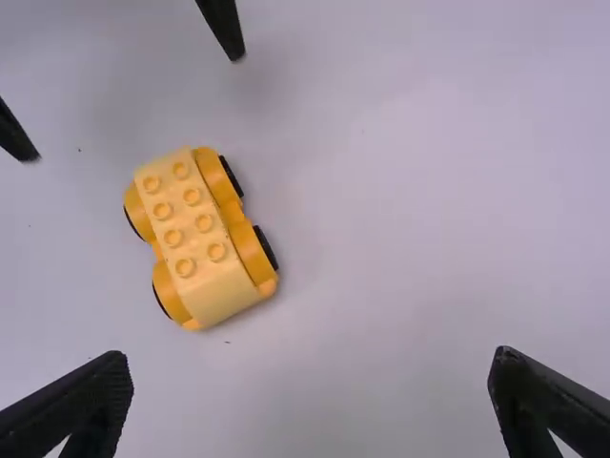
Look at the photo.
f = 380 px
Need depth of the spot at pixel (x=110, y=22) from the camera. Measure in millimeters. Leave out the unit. 278
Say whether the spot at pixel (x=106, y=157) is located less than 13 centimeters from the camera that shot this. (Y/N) N
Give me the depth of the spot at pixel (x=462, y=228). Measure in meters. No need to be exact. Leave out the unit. 0.21
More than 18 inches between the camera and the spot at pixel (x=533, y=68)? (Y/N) N
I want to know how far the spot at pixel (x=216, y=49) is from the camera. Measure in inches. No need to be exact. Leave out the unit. 10
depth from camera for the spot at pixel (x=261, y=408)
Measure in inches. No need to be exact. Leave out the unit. 7
